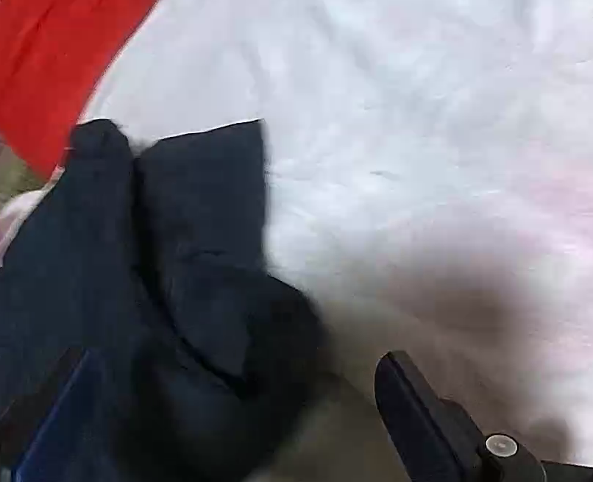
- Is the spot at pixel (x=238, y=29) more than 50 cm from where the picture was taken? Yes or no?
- no
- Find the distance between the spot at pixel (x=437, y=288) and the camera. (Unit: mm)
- around 150 mm
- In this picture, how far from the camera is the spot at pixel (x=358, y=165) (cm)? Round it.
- around 19 cm
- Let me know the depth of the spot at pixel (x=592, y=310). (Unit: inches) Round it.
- around 4 in
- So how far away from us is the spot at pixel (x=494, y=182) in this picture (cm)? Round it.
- around 15 cm
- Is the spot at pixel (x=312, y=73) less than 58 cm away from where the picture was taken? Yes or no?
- yes
